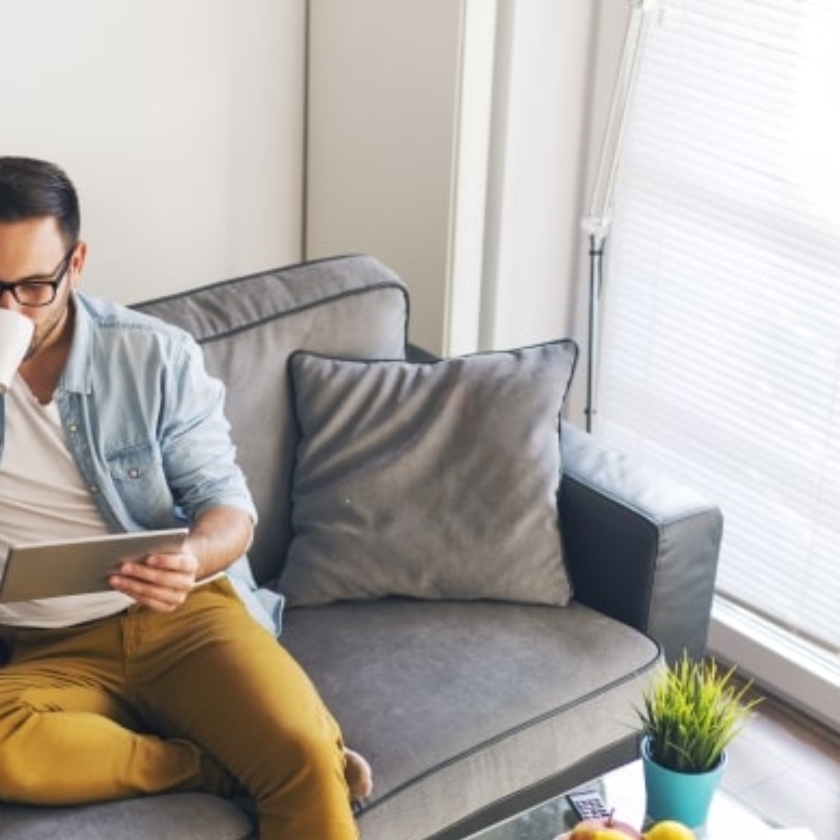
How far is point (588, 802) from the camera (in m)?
2.37
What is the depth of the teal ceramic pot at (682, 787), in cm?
231.8
